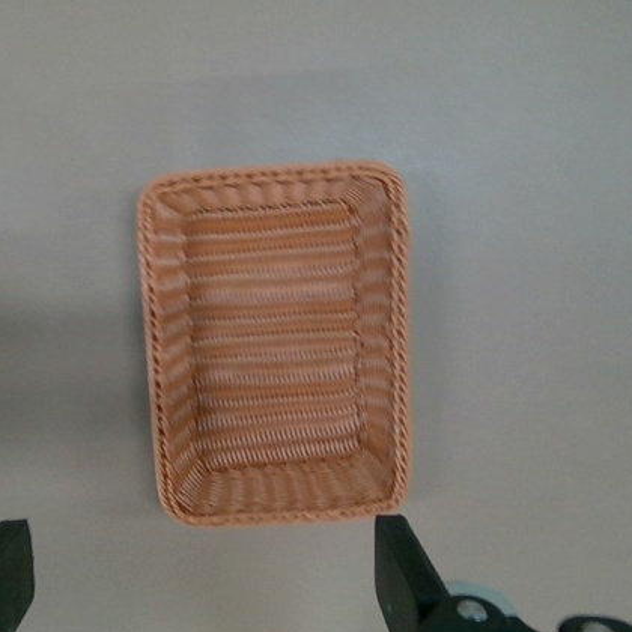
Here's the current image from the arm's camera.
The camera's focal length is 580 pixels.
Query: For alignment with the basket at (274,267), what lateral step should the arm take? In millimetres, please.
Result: In the left-right direction, the basket at (274,267) is displaced from the claw by 47 millimetres right.
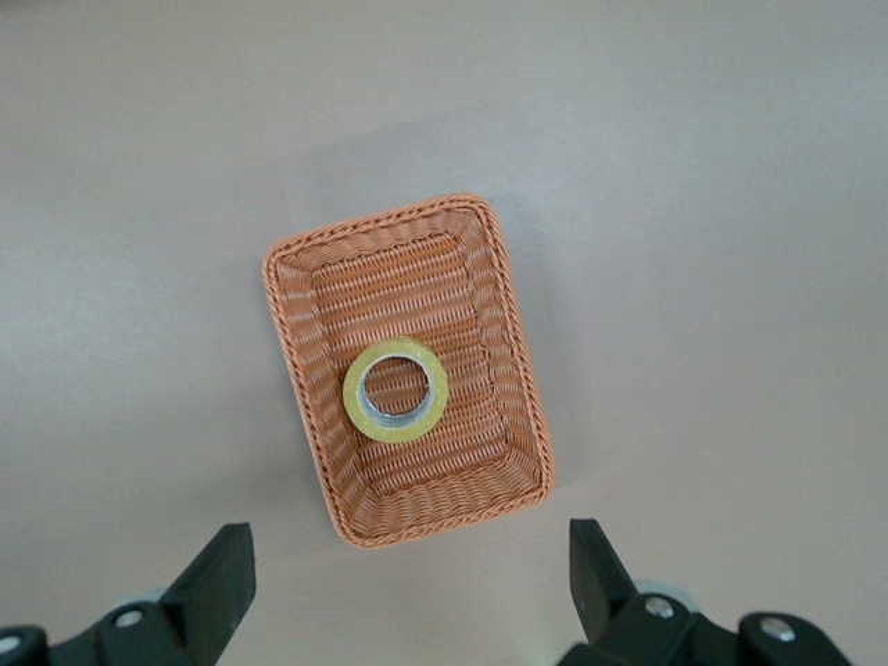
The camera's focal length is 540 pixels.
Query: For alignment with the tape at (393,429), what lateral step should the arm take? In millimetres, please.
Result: In the left-right direction, the tape at (393,429) is displaced from the claw by 45 millimetres left.
